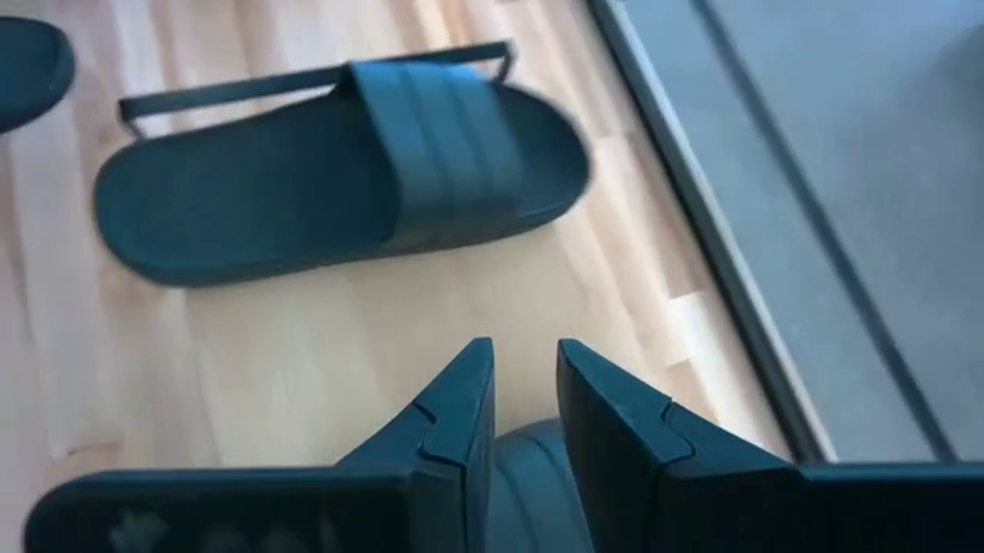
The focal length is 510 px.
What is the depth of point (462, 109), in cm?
24.2
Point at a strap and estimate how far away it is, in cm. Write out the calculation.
Location: (432, 102)
Edge pixels: (411, 64), (466, 237)
Apparent span = sqrt((466 - 411)^2 + (237 - 64)^2) = 182 px
Real span: about 8.8 cm
Depth = focal length * real span / apparent span = 510 * 8.8 / 182 = 24.7 cm
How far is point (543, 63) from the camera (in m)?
0.52
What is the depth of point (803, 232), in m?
1.63
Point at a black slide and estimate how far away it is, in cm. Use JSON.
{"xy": [425, 160], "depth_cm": 22.3}
